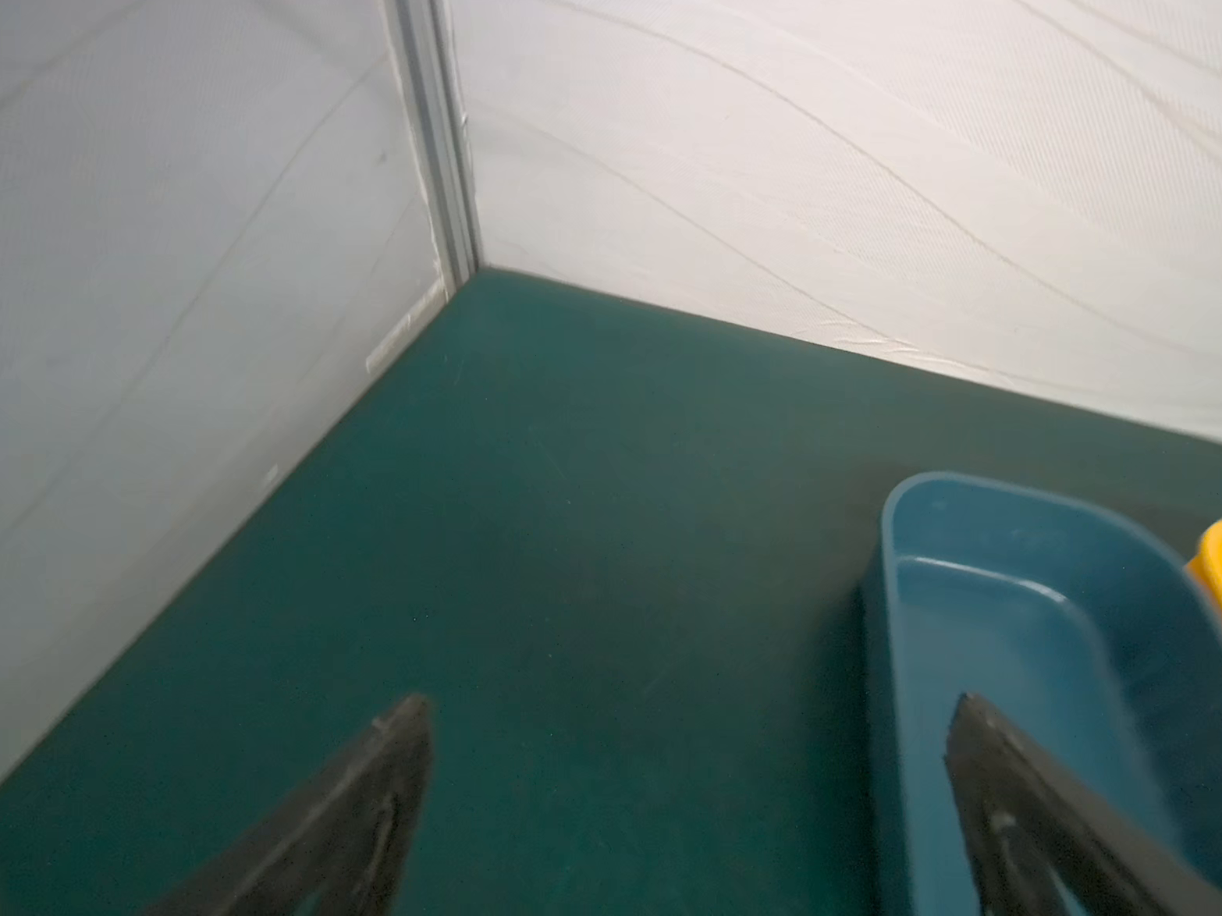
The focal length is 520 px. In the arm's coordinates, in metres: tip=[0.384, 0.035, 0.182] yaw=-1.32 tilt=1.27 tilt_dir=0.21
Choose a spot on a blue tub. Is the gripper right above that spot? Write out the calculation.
Blue tub: pixel (1031, 601)
Going straight down, the gripper lands at: (630, 888)
Gap right in the picture ≈ 0.233 m
Gap up in the picture ≈ 0.124 m
Picture right, in the arm's axes = (cos(yaw), sin(yaw)) = (cos(-1.32), sin(-1.32)) = (0.248, -0.969)
Picture up, in the arm's axes = (-sin(yaw), cos(yaw)) = (0.969, 0.248)
Move = gap right · picture right + gap up · picture up = 0.233 · (0.248, -0.969) + 0.124 · (0.969, 0.248) = (0.178, -0.195) m
Goal = tip + move = (0.384, 0.035) + (0.178, -0.195) = (0.562, -0.160) m
Distance to move = √(0.178² + (-0.195)²) = 0.264 m
Lined up (within 0.02 m)? 0.264 ≥ 0.02, so no
